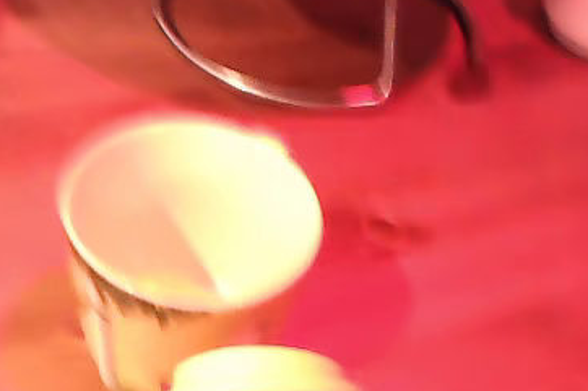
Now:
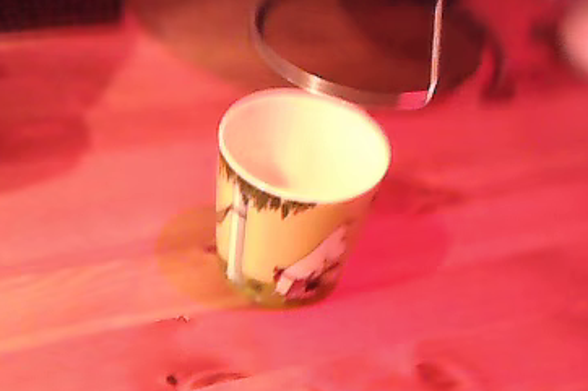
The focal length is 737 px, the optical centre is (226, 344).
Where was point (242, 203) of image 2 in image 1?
[101, 303]
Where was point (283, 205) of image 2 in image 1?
[159, 312]
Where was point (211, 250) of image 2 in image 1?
[81, 337]
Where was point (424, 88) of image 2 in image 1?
[376, 83]
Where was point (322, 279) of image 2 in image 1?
hidden
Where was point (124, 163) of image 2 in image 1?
out of view
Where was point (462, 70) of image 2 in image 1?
[424, 50]
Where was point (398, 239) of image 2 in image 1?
[344, 301]
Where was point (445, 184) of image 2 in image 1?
[406, 215]
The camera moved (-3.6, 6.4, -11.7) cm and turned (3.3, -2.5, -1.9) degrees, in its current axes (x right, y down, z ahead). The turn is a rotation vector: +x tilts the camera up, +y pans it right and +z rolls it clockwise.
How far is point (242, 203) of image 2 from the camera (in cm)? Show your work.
Match in image 1: (101, 303)
Lens distortion: small
Without the rotation = (101, 303) rotated by (-3.3, 2.5, 1.9) degrees = (135, 342)
Disparity in y = 342 − 203 = 139 px
Pixels from centre = 342 − 344 = -2 px
Depth = (focal length × move down − pixels from centre × move ahead) ÷ disparity = (737 × 6.4 − (-2) × (-11.7)) ÷ 139 = (4716.8 − 23.4) ÷ 139 = 4693.4 ÷ 139 = 33.8 cm
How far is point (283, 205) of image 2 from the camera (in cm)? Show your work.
Match in image 1: (159, 312)
Lens distortion: small
Without the rotation = (159, 312) rotated by (-3.3, 2.5, 1.9) degrees = (192, 353)
Disparity in y = 353 − 205 = 148 px
Pixels from centre = 353 − 344 = 9 px
Depth = (focal length × move down − pixels from centre × move ahead) ÷ disparity = (737 × 6.4 − 9 × (-11.7)) ÷ 148 = (4716.8 − (-105.3)) ÷ 148 = 4822.1 ÷ 148 = 32.6 cm
